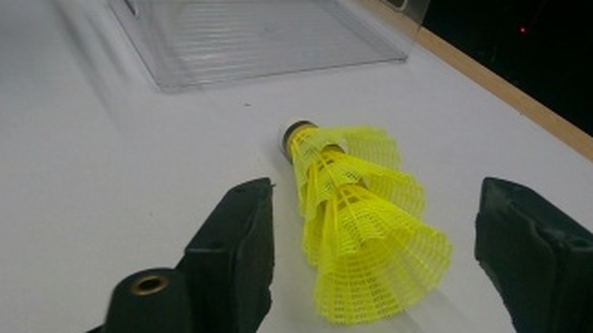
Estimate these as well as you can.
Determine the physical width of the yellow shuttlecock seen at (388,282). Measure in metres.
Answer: 0.062
